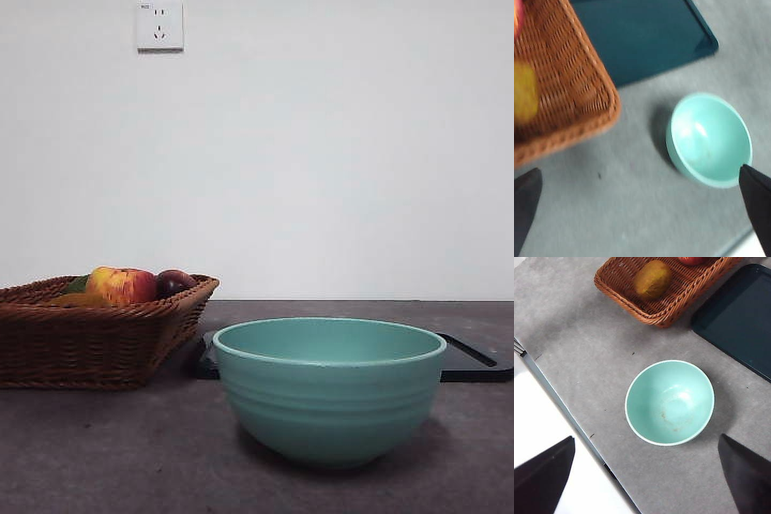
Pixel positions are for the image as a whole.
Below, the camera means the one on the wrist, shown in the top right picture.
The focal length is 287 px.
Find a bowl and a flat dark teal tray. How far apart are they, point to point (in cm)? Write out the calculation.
Bowl: pixel (709, 139), depth ≈ 43.1 cm
Flat dark teal tray: pixel (640, 28), depth ≈ 47.1 cm
Gap across the image ≈ 20.4 cm
Depth gap = 47.1 − 43.1 = 4.0 cm
Distance = √(gap across the image² + depth gap²) = √(20.4² + 4.0²) = 20.8 cm
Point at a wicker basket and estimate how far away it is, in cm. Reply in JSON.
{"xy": [561, 111], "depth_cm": 35.5}
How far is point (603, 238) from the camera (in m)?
0.321
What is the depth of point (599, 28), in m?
0.438
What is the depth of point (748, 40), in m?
0.572
